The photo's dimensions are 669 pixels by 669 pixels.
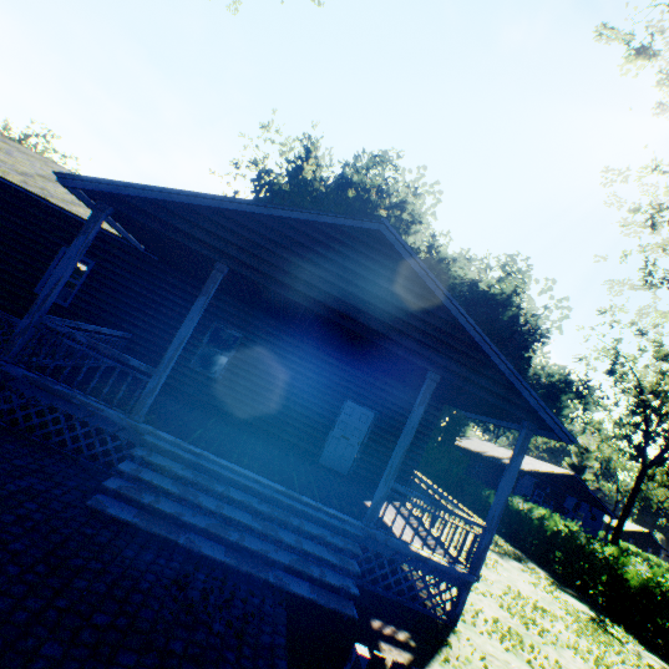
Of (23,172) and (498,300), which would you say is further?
(498,300)

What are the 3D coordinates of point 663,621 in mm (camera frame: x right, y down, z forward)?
(12526, 10868, 14941)

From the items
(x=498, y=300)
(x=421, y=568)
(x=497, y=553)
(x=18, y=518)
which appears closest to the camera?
(x=18, y=518)

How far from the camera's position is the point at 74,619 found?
416 centimetres

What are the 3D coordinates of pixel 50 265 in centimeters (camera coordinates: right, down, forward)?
(-853, -208, 1231)

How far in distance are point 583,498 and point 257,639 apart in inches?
1807

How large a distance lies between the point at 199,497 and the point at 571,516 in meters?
45.0

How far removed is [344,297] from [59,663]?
653 centimetres

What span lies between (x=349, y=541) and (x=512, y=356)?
3702 centimetres

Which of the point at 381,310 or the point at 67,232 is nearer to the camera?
the point at 381,310

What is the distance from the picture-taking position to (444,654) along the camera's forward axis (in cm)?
692

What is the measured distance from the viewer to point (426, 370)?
872 centimetres

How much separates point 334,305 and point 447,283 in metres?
35.3

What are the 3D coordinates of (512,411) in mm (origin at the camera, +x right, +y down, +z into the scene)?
(3955, 1697, 8703)

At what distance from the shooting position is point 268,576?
637 centimetres

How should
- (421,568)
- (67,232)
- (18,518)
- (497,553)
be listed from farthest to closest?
(497,553), (67,232), (421,568), (18,518)

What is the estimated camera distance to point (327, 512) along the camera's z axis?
7883 mm

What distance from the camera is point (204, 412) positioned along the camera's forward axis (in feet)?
39.5

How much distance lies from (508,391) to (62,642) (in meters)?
8.18

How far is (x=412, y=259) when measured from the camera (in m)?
8.11

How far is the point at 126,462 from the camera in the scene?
6961 millimetres

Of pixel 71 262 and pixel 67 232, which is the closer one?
pixel 71 262

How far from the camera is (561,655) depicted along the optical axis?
9.43m
